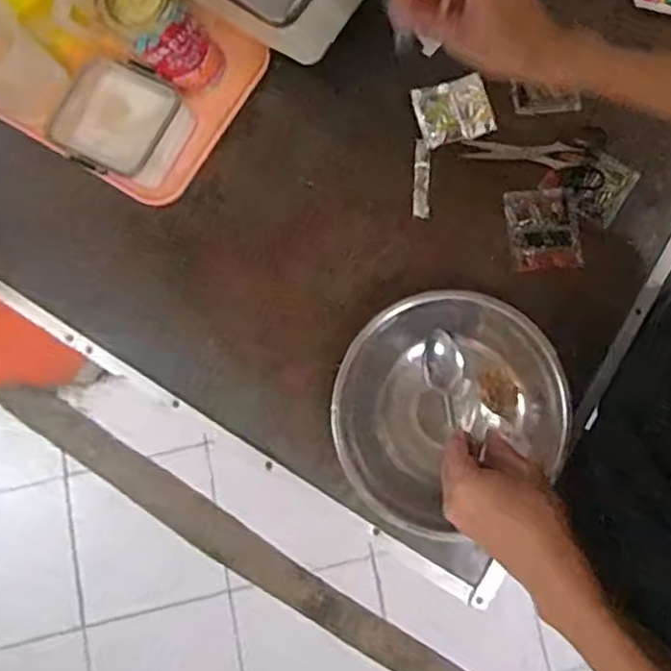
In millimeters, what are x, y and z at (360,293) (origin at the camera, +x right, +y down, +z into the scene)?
(29, -47, 708)

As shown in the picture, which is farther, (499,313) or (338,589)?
(338,589)

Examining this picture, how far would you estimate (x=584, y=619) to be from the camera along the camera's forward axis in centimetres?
48.5

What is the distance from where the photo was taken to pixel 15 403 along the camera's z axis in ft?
5.326

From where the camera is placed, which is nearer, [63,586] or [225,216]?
[225,216]

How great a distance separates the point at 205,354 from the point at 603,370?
406 mm

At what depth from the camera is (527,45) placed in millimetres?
452

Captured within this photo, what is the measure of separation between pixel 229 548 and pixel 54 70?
109.1cm

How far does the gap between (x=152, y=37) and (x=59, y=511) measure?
4.094ft

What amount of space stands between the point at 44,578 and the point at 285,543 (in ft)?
1.668

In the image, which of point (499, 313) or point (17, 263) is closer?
point (499, 313)

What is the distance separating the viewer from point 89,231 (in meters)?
0.745

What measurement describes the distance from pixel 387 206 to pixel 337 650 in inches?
43.64

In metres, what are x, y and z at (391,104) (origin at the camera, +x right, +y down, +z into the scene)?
(0.062, -0.255, 0.709)

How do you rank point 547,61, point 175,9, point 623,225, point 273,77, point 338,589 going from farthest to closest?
point 338,589, point 273,77, point 623,225, point 175,9, point 547,61

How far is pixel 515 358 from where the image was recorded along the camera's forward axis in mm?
659

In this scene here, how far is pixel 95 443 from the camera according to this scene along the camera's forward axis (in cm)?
160.8

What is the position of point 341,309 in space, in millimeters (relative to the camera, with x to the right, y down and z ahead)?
(10, -31, 711)

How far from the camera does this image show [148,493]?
158.8cm

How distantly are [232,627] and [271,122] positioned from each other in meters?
1.158

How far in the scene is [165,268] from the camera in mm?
730

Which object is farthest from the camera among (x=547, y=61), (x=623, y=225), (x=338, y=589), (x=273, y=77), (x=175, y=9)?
(x=338, y=589)

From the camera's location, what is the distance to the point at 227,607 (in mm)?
1536
